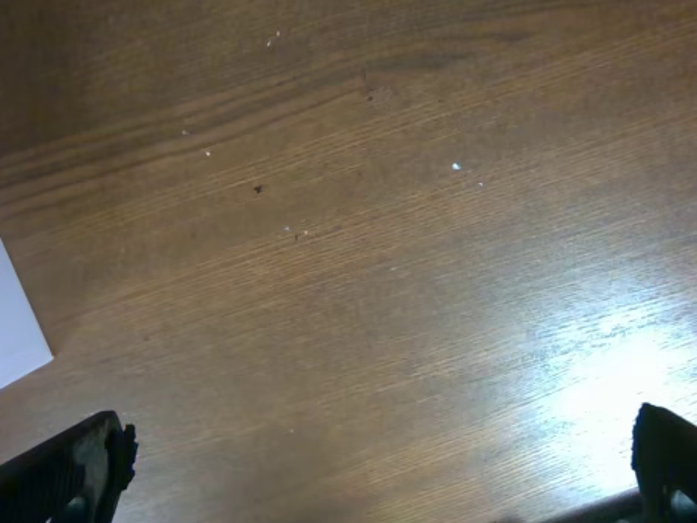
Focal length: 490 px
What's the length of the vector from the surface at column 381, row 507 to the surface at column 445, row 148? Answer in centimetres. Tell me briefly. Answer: About 24.1 centimetres apart.
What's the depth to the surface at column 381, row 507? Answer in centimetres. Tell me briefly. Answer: Close to 33.1 centimetres.
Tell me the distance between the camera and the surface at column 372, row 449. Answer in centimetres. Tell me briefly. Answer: It's about 32.6 centimetres away.
